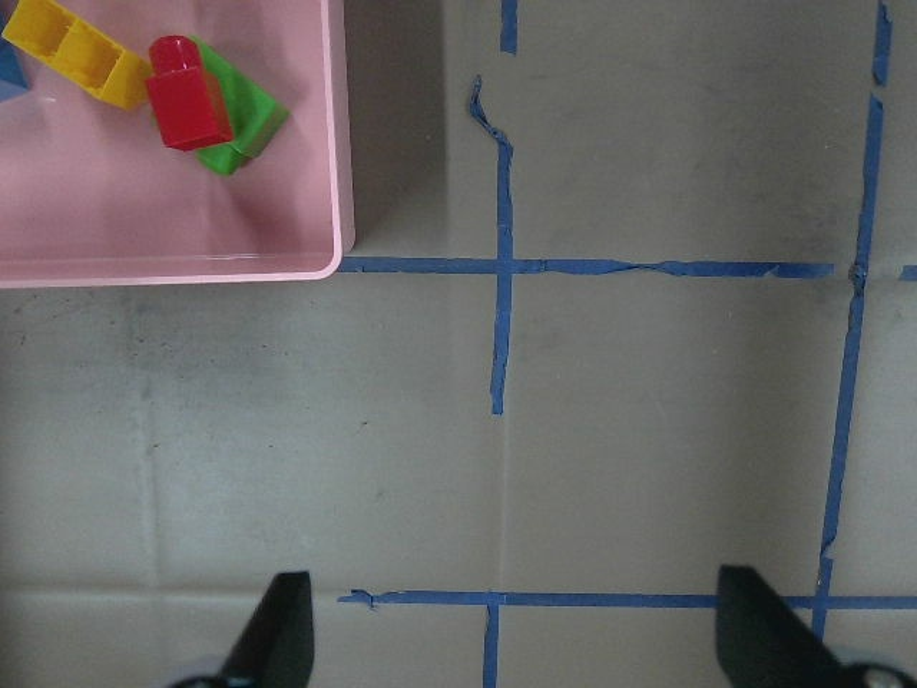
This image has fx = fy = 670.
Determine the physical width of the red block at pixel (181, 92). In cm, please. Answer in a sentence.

For the red block at pixel (181, 92), the width is 3.7 cm.

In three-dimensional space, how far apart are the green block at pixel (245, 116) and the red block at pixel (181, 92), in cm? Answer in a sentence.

The actual distance between the green block at pixel (245, 116) and the red block at pixel (181, 92) is close to 4.0 cm.

